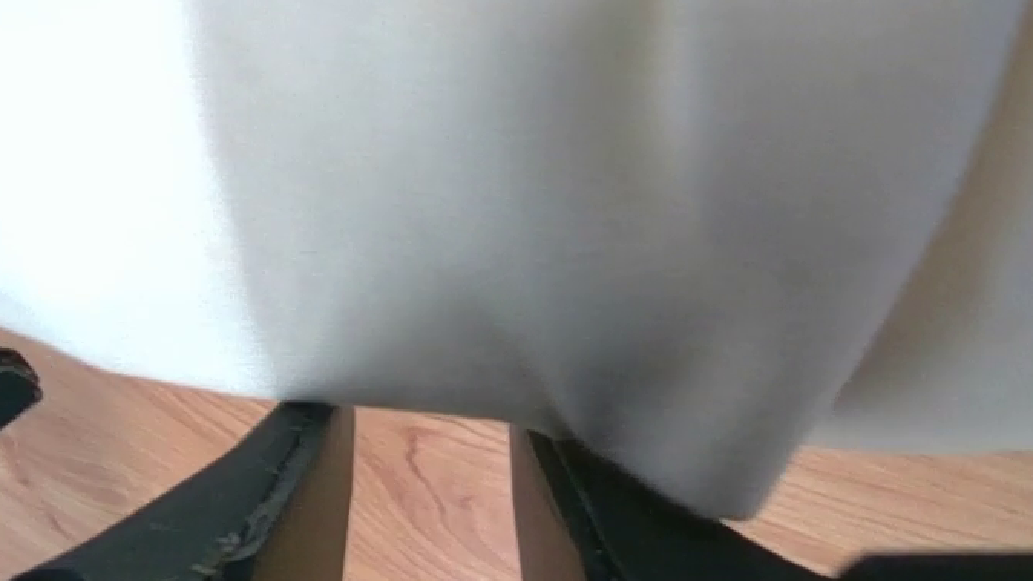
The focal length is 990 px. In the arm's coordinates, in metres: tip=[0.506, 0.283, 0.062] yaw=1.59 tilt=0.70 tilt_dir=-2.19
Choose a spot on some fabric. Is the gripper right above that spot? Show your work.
Fabric: pixel (596, 85)
Going straight down, the gripper lands at: (551, 289)
Error right in the image ≈ 0.023 m
Error up in the image ≈ 0.051 m
Image right, in the arm's axes = (cos(yaw), sin(yaw)) = (cos(1.59), sin(1.59)) = (-0.019, 1.000)
Image up, in the arm's axes = (-sin(yaw), cos(yaw)) = (-1.000, -0.019)
Move = error right × image right + error up × image up = 0.023 × (-0.019, 1.000) + 0.051 × (-1.000, -0.019) = (-0.051, 0.022) m
Target = tip + move = (0.506, 0.283) + (-0.051, 0.022) = (0.455, 0.305) m
Length of the move = √((-0.051)² + 0.022²) = 0.056 m
Lined up (within 0.02 m)? 0.056 ≥ 0.02, so no
